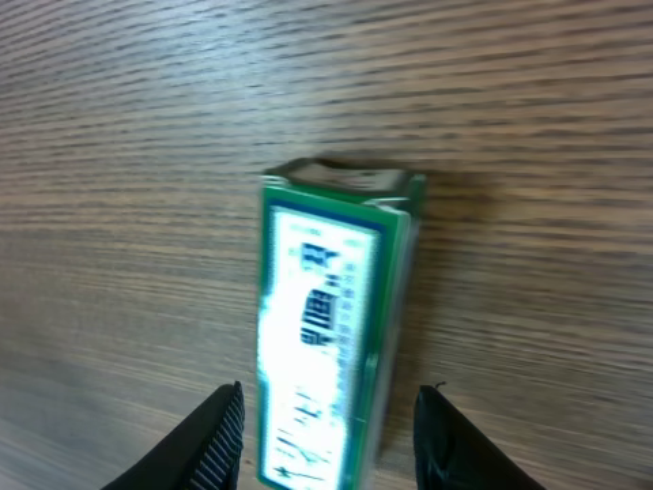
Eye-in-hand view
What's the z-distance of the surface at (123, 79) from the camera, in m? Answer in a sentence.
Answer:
I'd estimate 0.131 m.
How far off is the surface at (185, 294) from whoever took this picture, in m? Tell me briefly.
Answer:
Roughly 0.153 m from the viewpoint.
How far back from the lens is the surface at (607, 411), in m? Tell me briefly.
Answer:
About 0.107 m from the camera.
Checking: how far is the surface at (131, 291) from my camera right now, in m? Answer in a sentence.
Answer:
I'd estimate 0.164 m.
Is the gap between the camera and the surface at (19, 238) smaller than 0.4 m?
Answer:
Yes.
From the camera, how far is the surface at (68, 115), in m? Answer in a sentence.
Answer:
It's about 0.146 m away.
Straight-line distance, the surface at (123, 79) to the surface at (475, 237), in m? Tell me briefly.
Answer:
Close to 0.111 m.
